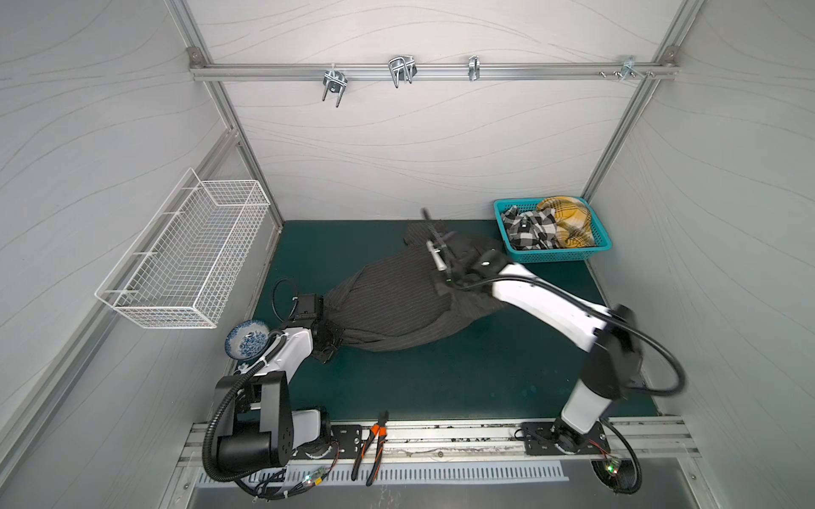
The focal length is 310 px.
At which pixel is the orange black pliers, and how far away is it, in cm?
(379, 431), 75.9 cm
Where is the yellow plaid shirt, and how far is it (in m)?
(576, 230), 1.088 m
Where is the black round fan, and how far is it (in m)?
(619, 476), 0.736 m
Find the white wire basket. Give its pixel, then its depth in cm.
(190, 256), 71.8 cm
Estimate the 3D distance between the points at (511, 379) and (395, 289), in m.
0.44
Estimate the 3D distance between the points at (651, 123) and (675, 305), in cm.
51.8
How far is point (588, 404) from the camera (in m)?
0.57
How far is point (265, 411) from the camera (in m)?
0.42
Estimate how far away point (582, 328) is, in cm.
46.8
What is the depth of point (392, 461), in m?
0.73
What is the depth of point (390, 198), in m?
1.20
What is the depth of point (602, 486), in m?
0.70
